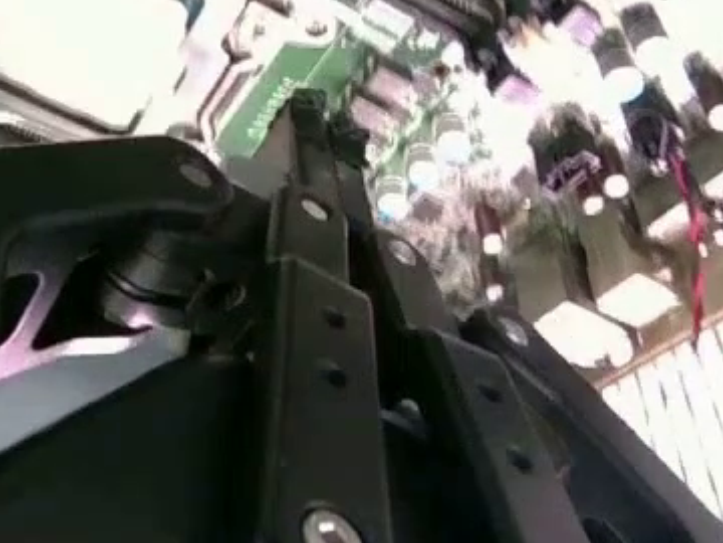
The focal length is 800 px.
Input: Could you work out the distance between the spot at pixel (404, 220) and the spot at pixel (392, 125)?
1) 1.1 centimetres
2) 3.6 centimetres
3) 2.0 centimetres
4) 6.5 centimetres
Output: 2) 3.6 centimetres
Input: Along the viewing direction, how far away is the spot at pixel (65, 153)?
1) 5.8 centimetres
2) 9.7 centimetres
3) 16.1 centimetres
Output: 2) 9.7 centimetres
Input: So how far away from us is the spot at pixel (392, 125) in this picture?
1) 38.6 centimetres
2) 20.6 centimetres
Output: 2) 20.6 centimetres
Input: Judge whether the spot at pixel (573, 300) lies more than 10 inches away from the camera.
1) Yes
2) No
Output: 2) No
